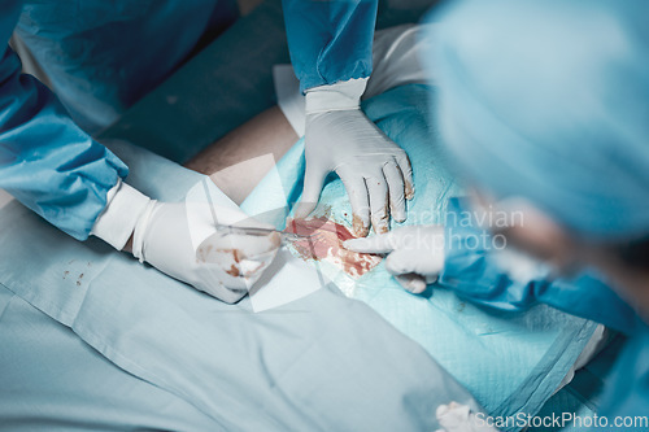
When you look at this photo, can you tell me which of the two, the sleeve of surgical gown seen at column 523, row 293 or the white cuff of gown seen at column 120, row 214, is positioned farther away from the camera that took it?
the white cuff of gown
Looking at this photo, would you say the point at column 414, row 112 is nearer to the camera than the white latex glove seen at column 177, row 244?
no
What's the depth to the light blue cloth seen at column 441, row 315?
approximately 65.7 cm
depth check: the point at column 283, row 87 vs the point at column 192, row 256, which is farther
the point at column 283, row 87
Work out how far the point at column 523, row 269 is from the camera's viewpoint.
approximately 58.4 cm
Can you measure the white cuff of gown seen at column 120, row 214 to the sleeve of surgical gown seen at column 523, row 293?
approximately 44.7 cm
